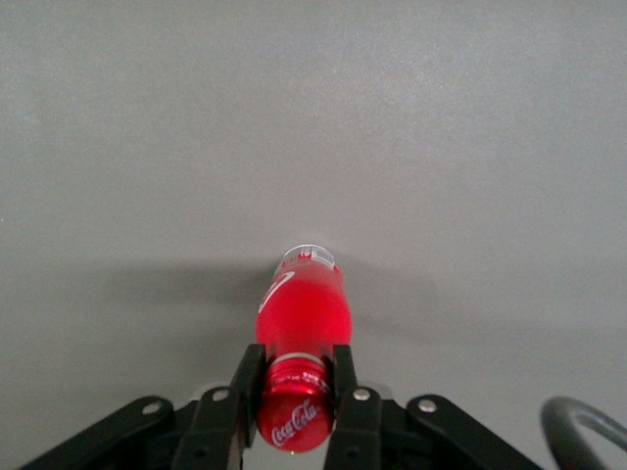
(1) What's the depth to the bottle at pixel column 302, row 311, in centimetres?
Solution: 17 centimetres
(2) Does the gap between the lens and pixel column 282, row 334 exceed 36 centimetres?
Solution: no
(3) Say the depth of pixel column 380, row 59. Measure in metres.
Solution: 0.27 metres
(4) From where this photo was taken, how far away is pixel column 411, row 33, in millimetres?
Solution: 272 millimetres
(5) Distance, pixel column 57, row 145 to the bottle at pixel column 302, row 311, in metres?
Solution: 0.24 metres
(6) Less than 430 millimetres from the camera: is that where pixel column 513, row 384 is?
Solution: yes
